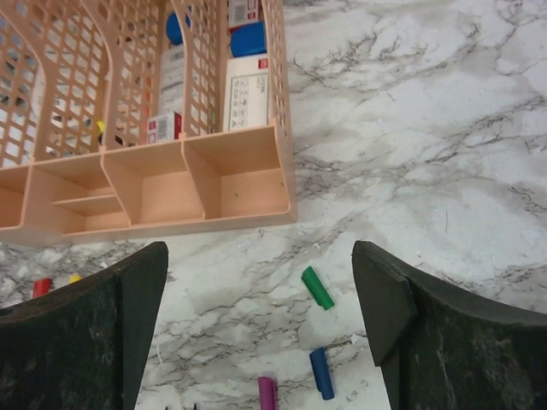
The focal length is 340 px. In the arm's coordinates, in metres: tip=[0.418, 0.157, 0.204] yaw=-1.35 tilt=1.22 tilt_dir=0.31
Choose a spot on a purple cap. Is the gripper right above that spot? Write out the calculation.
Purple cap: at (267, 384)
Where the gripper would land: (311, 285)
Error right in the picture: about -0.044 m
Error up in the picture: about -0.085 m
Picture right, in the arm's axes = (cos(yaw), sin(yaw)) = (cos(-1.35), sin(-1.35)) = (0.219, -0.976)
Picture up, in the arm's axes = (-sin(yaw), cos(yaw)) = (0.976, 0.219)
Move = error right * picture right + error up * picture up = -0.044 * (0.219, -0.976) + (-0.085) * (0.976, 0.219) = (-0.093, 0.024) m
New position = tip + move = (0.418, 0.157) + (-0.093, 0.024) = (0.325, 0.181) m
Distance to move = sqrt((-0.093)^2 + 0.024^2) = 0.096 m
Lined up (within 0.02 m)? 0.096 >= 0.02, so no
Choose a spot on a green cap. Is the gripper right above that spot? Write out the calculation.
Green cap: at (310, 279)
Where the gripper would land: (311, 285)
Error right in the picture: about 0.000 m
Error up in the picture: about 0.005 m
Picture right, in the arm's axes = (cos(yaw), sin(yaw)) = (cos(-1.35), sin(-1.35)) = (0.219, -0.976)
Picture up, in the arm's axes = (-sin(yaw), cos(yaw)) = (0.976, 0.219)
Move = error right * picture right + error up * picture up = 0.000 * (0.219, -0.976) + 0.005 * (0.976, 0.219) = (0.005, 0.001) m
New position = tip + move = (0.418, 0.157) + (0.005, 0.001) = (0.423, 0.158) m
Distance to move = sqrt(0.005^2 + 0.001^2) = 0.005 m
Lined up (within 0.02 m)? 0.005 < 0.02, so yes
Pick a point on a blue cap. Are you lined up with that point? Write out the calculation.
Blue cap: at (320, 366)
Where the gripper would land: (311, 285)
Error right in the picture: about 0.005 m
Error up in the picture: about -0.070 m
Picture right, in the arm's axes = (cos(yaw), sin(yaw)) = (cos(-1.35), sin(-1.35)) = (0.219, -0.976)
Picture up, in the arm's axes = (-sin(yaw), cos(yaw)) = (0.976, 0.219)
Move = error right * picture right + error up * picture up = 0.005 * (0.219, -0.976) + (-0.070) * (0.976, 0.219) = (-0.067, -0.020) m
New position = tip + move = (0.418, 0.157) + (-0.067, -0.020) = (0.351, 0.137) m
Distance to move = sqrt((-0.067)^2 + (-0.020)^2) = 0.070 m
Lined up (within 0.02 m)? 0.070 >= 0.02, so no
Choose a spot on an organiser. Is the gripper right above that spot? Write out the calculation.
Organiser: at (80, 60)
Where the gripper would land: (311, 285)
Error right in the picture: about -0.269 m
Error up in the picture: about 0.278 m
Picture right, in the arm's axes = (cos(yaw), sin(yaw)) = (cos(-1.35), sin(-1.35)) = (0.219, -0.976)
Picture up, in the arm's axes = (-sin(yaw), cos(yaw)) = (0.976, 0.219)
Move = error right * picture right + error up * picture up = -0.269 * (0.219, -0.976) + 0.278 * (0.976, 0.219) = (0.212, 0.323) m
New position = tip + move = (0.418, 0.157) + (0.212, 0.323) = (0.630, 0.480) m
Distance to move = sqrt(0.212^2 + 0.323^2) = 0.386 m
Lined up (within 0.02 m)? 0.386 >= 0.02, so no
